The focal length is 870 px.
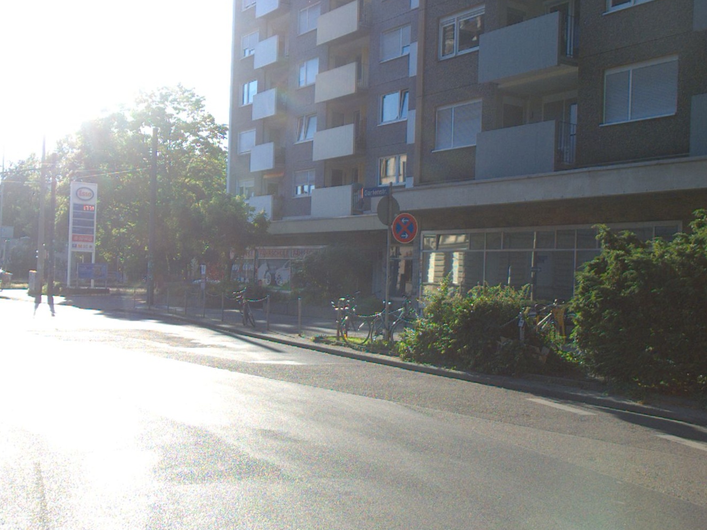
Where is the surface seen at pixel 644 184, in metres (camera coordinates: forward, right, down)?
(19.81, 6.59, -1.74)

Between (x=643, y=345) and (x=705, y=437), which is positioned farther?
(x=643, y=345)

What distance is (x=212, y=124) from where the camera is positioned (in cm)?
6815

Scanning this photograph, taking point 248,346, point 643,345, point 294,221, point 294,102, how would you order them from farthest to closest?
point 294,102, point 294,221, point 248,346, point 643,345

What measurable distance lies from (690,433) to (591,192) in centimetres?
1235

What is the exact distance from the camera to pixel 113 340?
19472 millimetres

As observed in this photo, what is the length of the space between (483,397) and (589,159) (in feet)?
42.3

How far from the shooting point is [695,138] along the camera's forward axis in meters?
19.7

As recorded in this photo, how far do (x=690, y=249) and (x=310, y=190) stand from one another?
110ft

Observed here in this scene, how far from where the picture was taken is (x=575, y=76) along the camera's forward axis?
959 inches

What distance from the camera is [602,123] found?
22774 mm

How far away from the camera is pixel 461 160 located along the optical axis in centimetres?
2719

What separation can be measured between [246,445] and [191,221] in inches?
1424

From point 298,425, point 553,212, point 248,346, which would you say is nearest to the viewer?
point 298,425

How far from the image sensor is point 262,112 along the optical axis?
157 ft

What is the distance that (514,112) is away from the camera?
26.6 metres

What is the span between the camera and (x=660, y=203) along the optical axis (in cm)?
2119

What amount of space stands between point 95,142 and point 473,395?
56.6 meters

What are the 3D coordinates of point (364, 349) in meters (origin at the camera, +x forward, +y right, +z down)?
(18.40, 0.24, 1.70)

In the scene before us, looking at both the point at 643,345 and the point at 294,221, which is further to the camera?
the point at 294,221

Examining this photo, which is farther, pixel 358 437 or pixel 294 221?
pixel 294 221

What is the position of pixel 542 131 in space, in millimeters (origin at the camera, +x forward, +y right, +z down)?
(23465, 5070, -3437)

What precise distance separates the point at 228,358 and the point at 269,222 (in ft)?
91.6
